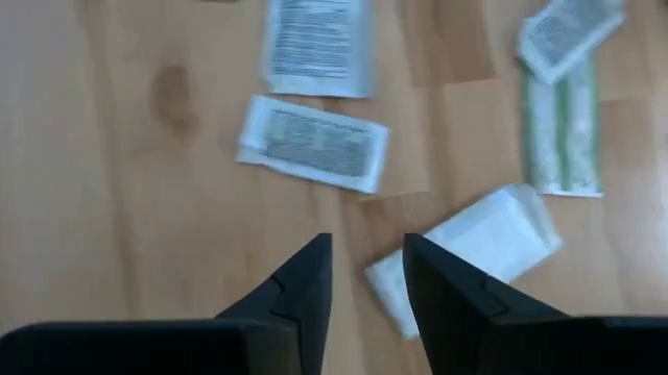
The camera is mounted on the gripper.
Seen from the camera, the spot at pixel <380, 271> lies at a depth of 0.153 m.
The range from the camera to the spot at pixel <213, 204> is 0.148 m.
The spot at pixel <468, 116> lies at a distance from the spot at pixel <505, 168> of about 0.032 m.
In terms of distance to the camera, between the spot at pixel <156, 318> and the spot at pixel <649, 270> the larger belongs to the spot at pixel <649, 270>.
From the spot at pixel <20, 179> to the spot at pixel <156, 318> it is 0.081 m.
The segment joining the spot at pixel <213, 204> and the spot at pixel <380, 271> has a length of 0.080 m.
